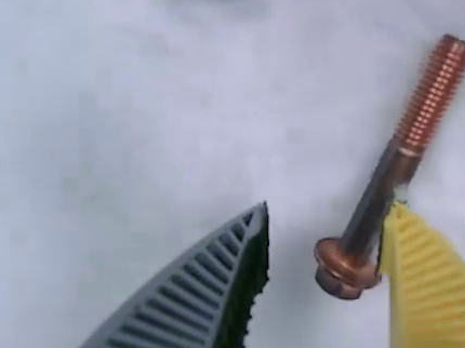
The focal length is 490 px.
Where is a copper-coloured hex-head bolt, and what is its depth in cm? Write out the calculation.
Pixel: (348, 272)
Edges: (334, 295), (440, 40)
Span in the image = sqrt((440 - 334)^2 + (295 - 40)^2) = 276 px
True span ≈ 7.1 cm
Depth = focal length * true span / span in the image = 490 * 7.1 / 276 = 12.6 cm
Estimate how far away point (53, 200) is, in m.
0.15
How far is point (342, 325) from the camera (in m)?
0.15
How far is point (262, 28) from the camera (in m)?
0.12
